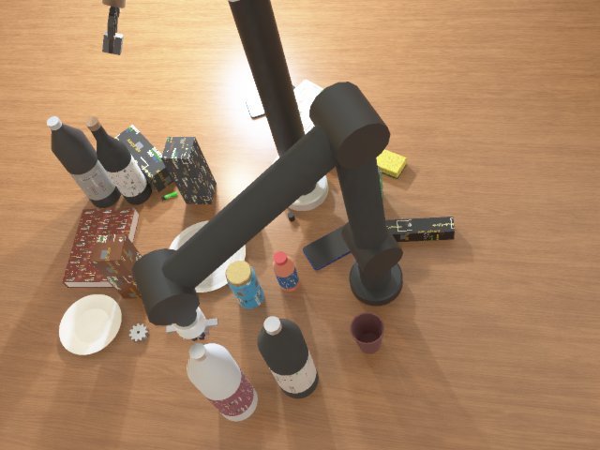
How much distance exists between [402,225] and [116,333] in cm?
73.0

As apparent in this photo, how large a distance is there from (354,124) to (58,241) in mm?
1069

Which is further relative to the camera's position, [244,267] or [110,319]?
[110,319]

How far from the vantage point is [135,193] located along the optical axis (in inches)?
66.84

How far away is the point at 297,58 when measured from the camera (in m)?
1.937

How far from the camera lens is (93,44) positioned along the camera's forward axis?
2121mm

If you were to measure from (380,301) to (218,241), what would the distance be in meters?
0.517

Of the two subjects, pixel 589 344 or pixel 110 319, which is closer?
pixel 589 344

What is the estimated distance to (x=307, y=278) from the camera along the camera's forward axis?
1540 mm

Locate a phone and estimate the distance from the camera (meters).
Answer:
(326, 249), 1.564 meters

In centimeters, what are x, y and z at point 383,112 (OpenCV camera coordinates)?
(23.3, -31.3, 177.5)

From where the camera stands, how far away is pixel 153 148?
5.732ft

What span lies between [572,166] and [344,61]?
2.341 feet

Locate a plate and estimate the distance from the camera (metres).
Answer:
(90, 324), 1.562 metres

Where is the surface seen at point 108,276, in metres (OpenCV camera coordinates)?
(-0.445, 0.119, 1.485)

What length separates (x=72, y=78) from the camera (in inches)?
80.67

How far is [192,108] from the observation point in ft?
6.223

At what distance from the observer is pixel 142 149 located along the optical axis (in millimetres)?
1751

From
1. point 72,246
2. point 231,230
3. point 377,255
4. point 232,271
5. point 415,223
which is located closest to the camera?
point 231,230
